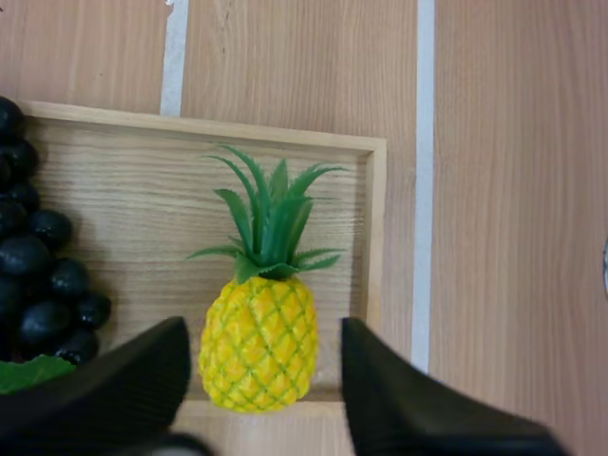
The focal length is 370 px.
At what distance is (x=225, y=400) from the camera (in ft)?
0.541

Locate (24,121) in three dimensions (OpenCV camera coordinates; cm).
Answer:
(-14.3, -5.6, 18.5)

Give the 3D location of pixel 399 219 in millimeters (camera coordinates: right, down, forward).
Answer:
(61, -8, 240)

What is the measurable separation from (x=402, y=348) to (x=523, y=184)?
0.141 m

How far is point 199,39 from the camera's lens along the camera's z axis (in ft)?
0.752

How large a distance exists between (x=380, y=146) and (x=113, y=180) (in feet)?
0.510

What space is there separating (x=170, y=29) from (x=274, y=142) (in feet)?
0.333

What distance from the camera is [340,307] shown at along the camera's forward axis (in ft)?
0.734

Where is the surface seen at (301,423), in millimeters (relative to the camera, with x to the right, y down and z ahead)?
(-3, 118, 226)

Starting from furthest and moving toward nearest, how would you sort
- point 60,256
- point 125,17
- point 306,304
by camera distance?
point 125,17 → point 60,256 → point 306,304

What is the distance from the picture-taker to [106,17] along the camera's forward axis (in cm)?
22.3

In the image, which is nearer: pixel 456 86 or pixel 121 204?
pixel 121 204

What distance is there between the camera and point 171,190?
8.42 inches

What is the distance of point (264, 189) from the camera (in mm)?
168

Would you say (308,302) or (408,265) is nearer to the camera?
(308,302)

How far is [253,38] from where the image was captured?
0.767 feet

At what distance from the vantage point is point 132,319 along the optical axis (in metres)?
0.207

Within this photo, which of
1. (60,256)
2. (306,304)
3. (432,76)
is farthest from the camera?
(432,76)

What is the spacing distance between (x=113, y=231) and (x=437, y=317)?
0.206 m

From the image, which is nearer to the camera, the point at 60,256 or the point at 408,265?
the point at 60,256

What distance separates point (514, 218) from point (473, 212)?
0.031 m

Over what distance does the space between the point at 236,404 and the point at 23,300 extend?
10.5cm

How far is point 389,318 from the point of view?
0.775 feet
